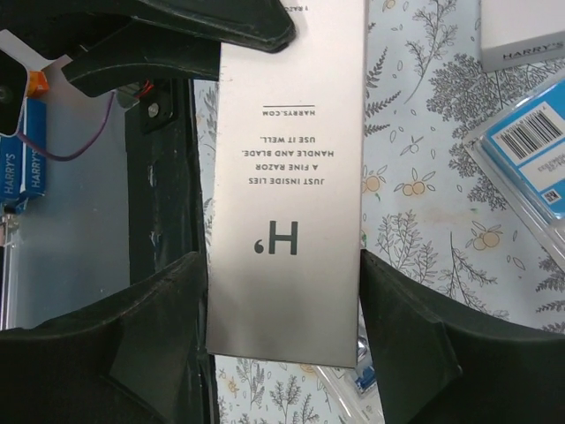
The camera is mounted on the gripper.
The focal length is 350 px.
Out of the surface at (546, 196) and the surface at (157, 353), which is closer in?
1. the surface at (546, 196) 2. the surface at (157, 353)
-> 2
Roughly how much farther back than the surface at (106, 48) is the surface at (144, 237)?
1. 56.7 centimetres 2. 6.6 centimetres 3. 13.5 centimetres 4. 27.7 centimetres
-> 4
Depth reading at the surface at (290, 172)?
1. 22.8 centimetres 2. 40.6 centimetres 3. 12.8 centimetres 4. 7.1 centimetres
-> 3
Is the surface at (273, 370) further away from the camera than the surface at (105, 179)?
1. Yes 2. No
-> 2
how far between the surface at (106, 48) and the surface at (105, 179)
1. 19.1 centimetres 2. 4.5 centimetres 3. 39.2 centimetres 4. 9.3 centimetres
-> 3
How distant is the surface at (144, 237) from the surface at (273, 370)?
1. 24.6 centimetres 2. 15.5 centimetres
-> 1
